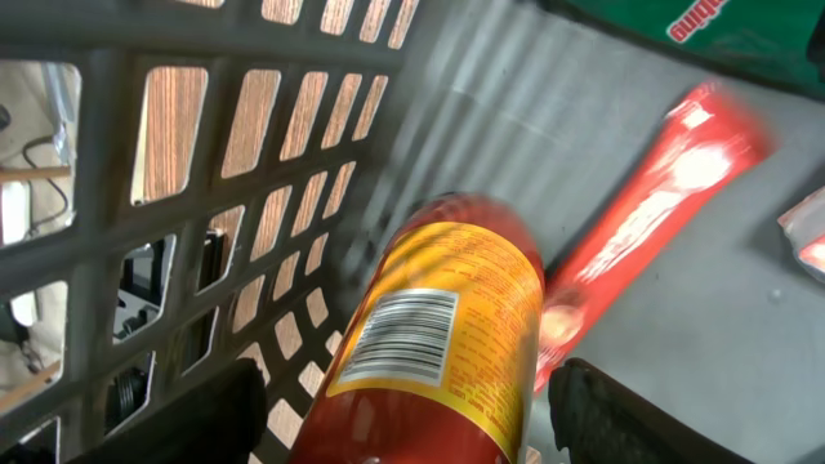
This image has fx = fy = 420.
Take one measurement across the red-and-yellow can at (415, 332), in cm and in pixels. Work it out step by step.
Real size ≈ 5.0 cm
Edges: (349, 325), (535, 346)
Apparent size = sqrt((535 - 349)^2 + (346 - 325)^2) = 187 px
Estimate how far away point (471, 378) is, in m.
0.088
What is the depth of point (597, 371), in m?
0.085
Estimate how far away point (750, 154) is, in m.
0.144
